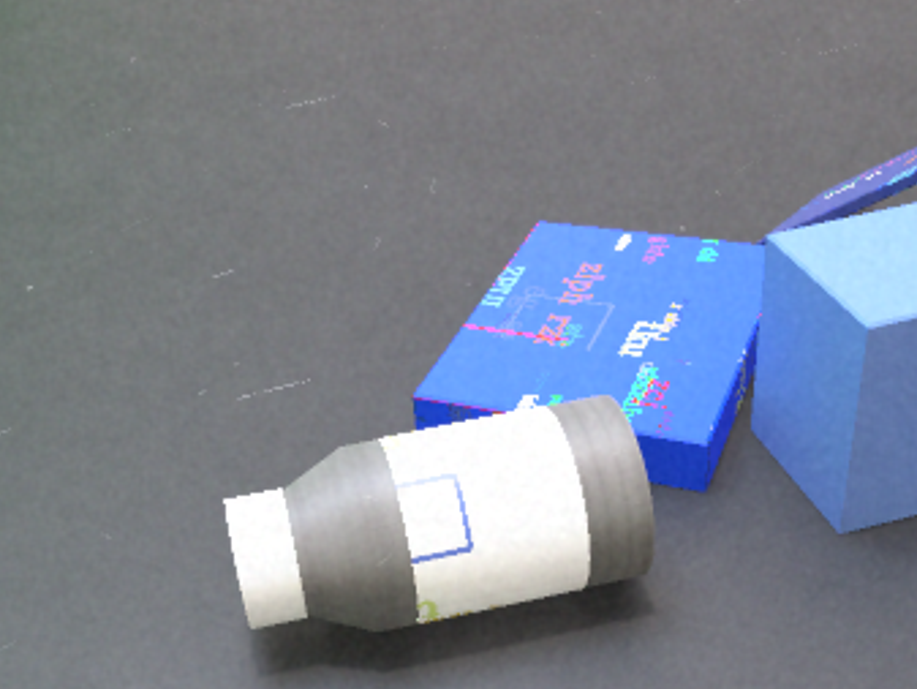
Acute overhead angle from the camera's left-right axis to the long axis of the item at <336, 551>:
14°
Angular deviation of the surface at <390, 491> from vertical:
64°
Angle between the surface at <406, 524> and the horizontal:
47°
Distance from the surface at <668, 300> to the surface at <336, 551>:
0.151 metres
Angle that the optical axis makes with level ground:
32°
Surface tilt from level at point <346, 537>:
53°
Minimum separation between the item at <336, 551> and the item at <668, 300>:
0.012 metres
